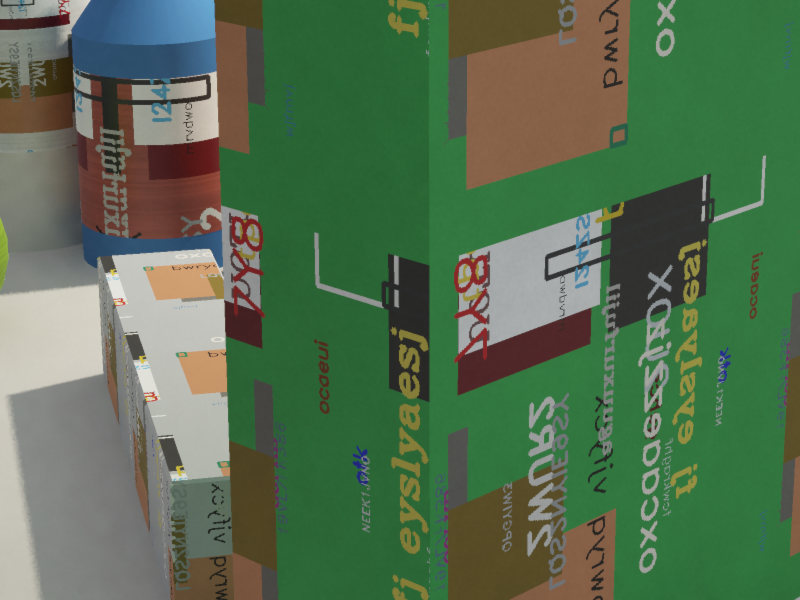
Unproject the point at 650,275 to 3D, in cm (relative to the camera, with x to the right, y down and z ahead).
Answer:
(4.9, -0.5, 43.2)

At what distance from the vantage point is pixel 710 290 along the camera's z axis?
44.9 cm

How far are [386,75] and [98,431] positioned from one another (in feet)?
1.070

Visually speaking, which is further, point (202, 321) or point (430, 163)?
point (202, 321)

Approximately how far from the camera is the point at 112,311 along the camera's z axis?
0.674 metres

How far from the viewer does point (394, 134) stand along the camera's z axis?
38.2 cm

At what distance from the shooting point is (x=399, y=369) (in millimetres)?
396

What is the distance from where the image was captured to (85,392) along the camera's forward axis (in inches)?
28.14

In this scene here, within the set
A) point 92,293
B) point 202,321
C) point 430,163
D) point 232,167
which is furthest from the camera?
point 92,293

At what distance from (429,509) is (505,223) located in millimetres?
54

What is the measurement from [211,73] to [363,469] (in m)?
0.425

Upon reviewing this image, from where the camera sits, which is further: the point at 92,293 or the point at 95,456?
the point at 92,293

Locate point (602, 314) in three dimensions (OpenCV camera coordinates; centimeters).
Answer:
(3.9, 0.3, 42.4)

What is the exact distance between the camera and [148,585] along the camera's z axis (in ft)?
1.906

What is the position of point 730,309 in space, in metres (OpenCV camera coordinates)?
(0.068, 0.002, 0.456)

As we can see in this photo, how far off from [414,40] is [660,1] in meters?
0.064

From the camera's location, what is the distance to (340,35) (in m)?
0.386

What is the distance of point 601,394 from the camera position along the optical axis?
42.9 centimetres

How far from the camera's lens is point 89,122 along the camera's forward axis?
0.820 metres

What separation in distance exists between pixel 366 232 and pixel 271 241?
0.086ft

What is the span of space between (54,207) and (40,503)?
24.7 cm

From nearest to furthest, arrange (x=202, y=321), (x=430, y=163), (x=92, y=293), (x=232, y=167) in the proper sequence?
(x=430, y=163), (x=232, y=167), (x=202, y=321), (x=92, y=293)
